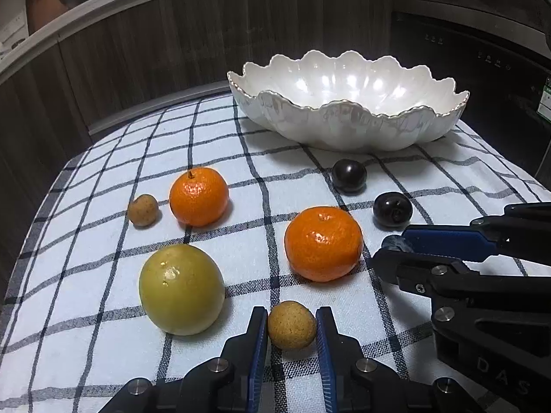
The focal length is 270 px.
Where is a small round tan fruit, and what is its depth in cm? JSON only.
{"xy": [290, 321], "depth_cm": 10.6}
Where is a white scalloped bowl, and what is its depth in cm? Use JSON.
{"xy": [349, 102], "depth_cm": 16.7}
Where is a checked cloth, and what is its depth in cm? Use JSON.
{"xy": [77, 334], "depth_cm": 13.3}
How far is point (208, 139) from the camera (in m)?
0.293
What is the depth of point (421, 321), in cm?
13.4
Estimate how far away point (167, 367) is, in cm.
12.4
